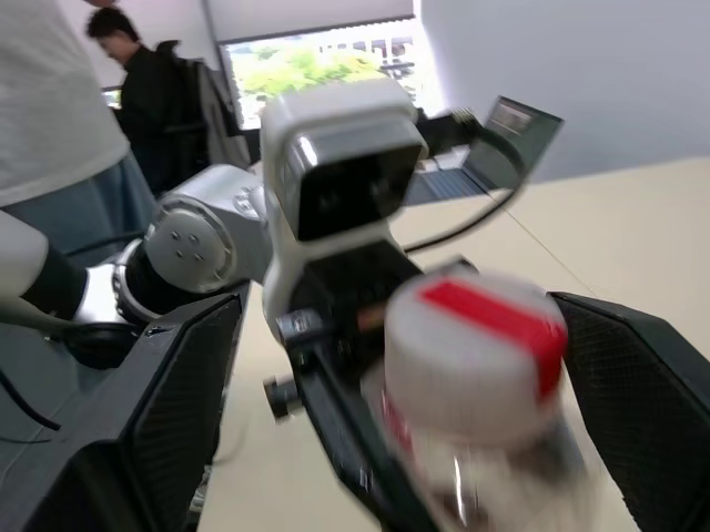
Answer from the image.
the point at (x=128, y=361) depth ... 2.7 inches
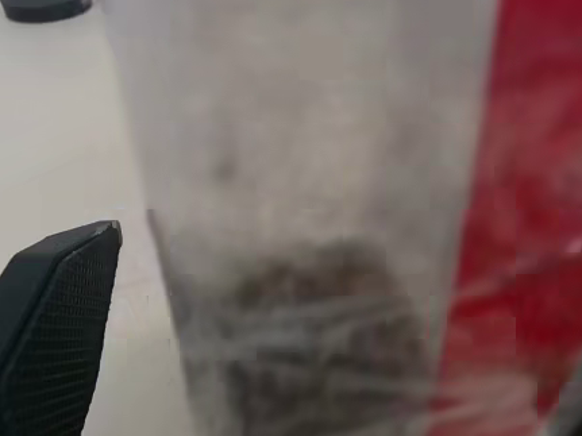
the point at (x=81, y=7) depth ... 14.4 inches
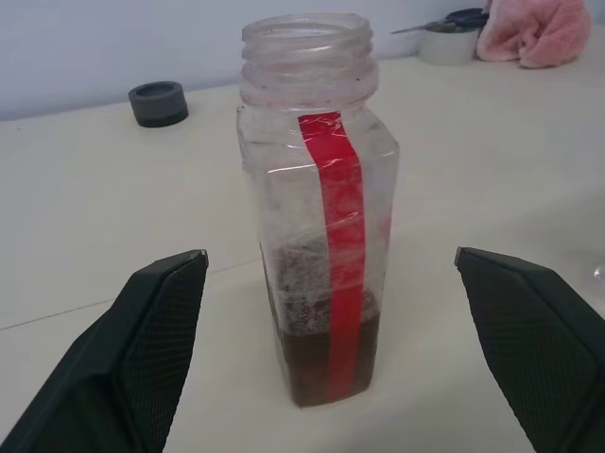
the point at (x=322, y=260) depth ... 4.9 inches
